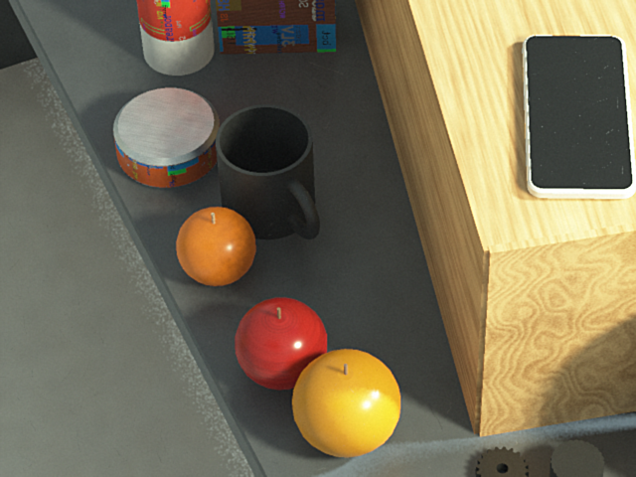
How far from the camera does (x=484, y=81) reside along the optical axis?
4.672 ft

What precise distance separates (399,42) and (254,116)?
0.133 metres

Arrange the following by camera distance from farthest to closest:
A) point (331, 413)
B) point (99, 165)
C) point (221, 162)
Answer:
point (99, 165)
point (221, 162)
point (331, 413)

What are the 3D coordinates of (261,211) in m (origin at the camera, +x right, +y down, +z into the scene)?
(-0.043, -0.021, 1.583)

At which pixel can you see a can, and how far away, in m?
(167, 137), 1.634 m

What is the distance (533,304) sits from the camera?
137.5 cm

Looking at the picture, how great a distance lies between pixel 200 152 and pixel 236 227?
0.102 meters

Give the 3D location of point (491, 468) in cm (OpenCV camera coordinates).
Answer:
(12.3, 16.3, 145.5)

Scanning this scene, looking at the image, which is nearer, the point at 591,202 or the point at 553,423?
the point at 591,202

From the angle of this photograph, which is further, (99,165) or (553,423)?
(99,165)

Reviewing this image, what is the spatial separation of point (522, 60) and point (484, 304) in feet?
0.603

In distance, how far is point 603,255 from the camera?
4.423 ft

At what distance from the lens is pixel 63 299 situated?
8.251ft

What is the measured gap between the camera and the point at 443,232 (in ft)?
4.864

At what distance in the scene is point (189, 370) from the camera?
244.1cm

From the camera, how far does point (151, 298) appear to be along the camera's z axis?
98.90 inches

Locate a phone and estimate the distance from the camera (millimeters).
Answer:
(577,117), 1388 millimeters

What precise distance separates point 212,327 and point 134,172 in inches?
6.32

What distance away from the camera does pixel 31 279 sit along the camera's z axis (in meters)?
2.536
